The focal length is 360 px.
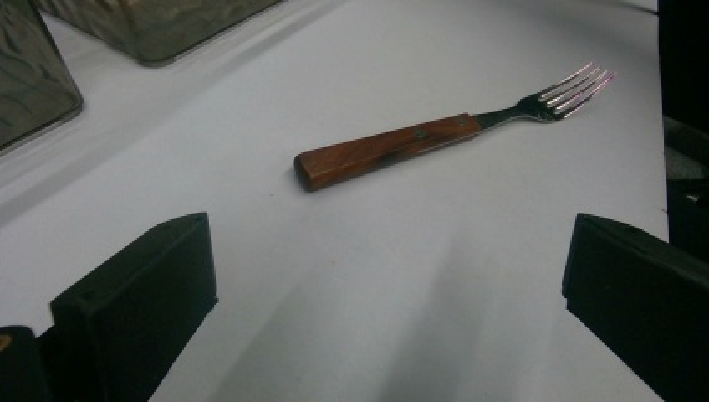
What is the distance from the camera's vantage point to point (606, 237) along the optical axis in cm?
6.7

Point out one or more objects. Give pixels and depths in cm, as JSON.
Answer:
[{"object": "fork", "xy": [393, 149], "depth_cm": 16.7}]

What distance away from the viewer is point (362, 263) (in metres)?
0.139

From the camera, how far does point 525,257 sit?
0.153 meters

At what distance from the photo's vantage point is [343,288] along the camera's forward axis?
0.433 feet

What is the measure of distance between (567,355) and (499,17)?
0.877 ft

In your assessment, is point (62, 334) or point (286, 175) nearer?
point (62, 334)

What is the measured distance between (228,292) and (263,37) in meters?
0.166

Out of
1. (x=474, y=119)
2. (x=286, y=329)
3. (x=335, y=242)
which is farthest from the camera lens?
(x=474, y=119)

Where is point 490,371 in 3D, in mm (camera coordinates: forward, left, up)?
(122, -46, -57)

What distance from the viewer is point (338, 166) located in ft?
0.511

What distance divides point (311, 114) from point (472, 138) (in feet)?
0.283

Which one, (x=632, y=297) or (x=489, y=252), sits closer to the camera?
(x=632, y=297)

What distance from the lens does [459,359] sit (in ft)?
0.403

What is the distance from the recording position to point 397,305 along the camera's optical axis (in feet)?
0.430

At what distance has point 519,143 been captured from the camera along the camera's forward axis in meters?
0.199

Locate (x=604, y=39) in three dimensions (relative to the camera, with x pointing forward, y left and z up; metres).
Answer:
(0.299, -0.207, 0.134)

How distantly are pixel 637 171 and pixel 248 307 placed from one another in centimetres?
21.4
